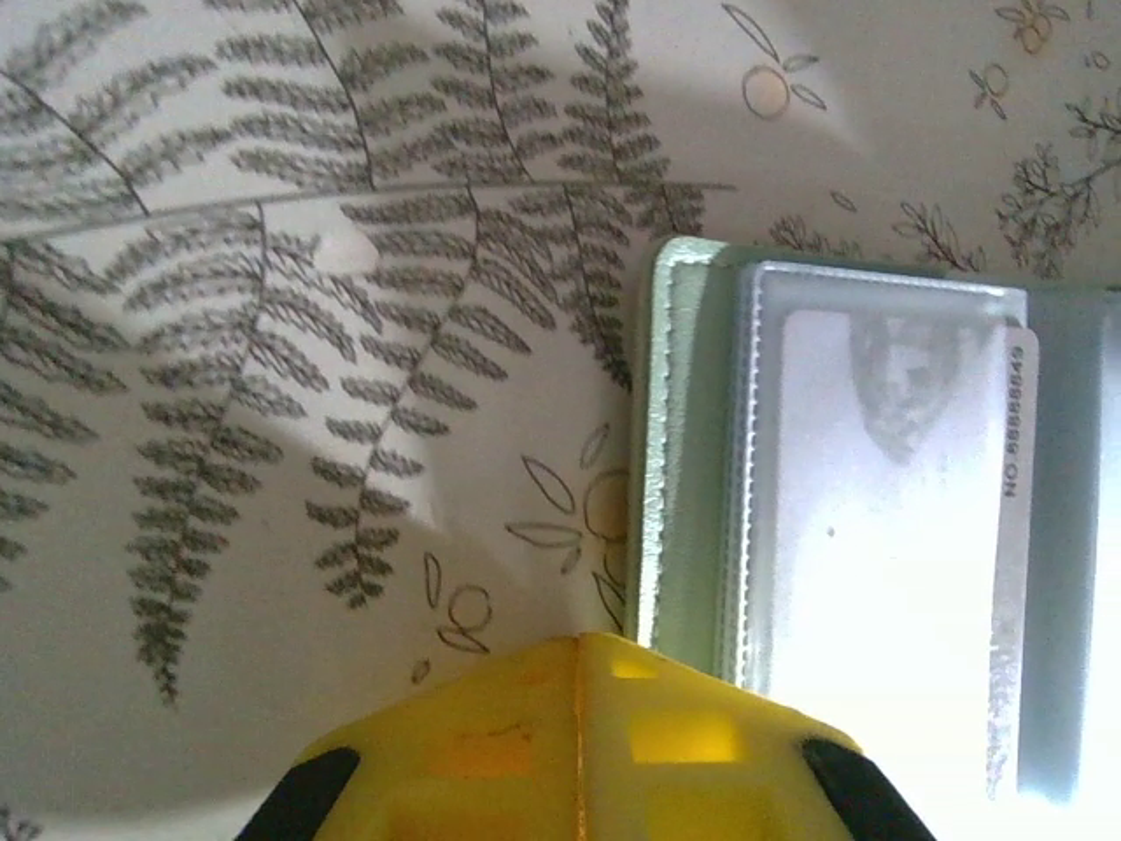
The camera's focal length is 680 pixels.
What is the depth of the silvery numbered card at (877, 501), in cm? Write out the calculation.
Physical size ≈ 7.2 cm
Edge pixels: (865, 743), (890, 276)
Apparent size = sqrt((890 - 865)^2 + (743 - 276)^2) = 468 px
Depth = focal length * physical size / apparent size = 680 * 7.2 / 468 = 10.5 cm
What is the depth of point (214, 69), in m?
0.076
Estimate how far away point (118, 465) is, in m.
0.074
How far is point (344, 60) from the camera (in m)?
0.081
